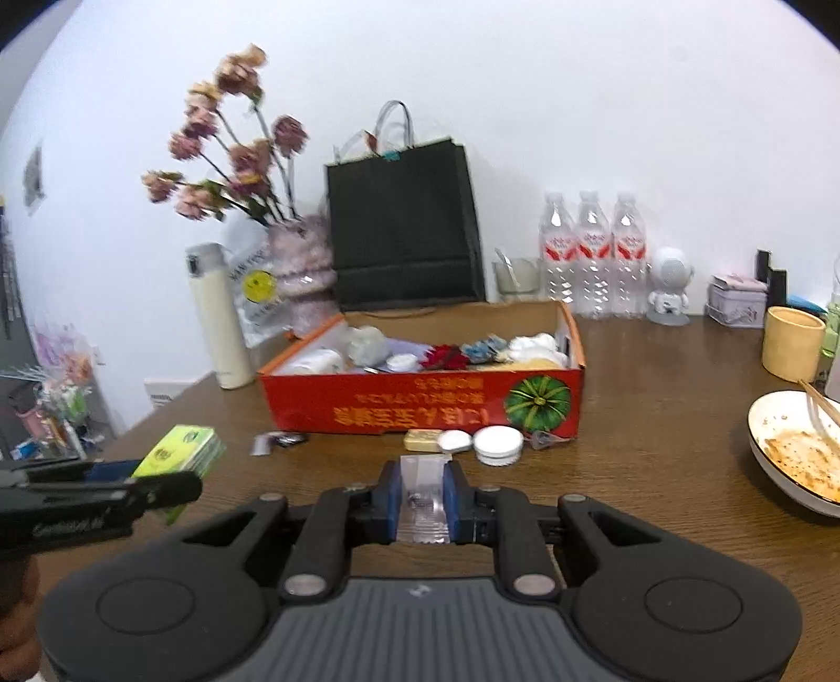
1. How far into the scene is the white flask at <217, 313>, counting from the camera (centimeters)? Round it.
53 centimeters
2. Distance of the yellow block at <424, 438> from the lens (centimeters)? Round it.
35 centimeters
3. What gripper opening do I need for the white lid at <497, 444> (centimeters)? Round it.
4 centimeters
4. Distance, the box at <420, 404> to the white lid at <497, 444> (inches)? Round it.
3 inches
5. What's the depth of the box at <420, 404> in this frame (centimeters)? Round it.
36 centimeters
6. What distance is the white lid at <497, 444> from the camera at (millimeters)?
322 millimeters
